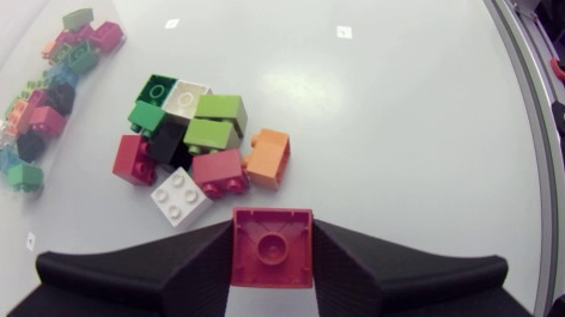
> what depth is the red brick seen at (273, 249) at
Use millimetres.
97 mm
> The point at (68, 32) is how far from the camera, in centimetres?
18.3 cm
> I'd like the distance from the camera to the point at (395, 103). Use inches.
8.5 in
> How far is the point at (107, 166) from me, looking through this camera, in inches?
8.2 in
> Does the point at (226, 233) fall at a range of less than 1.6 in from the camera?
no
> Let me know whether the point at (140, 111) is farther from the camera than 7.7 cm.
yes
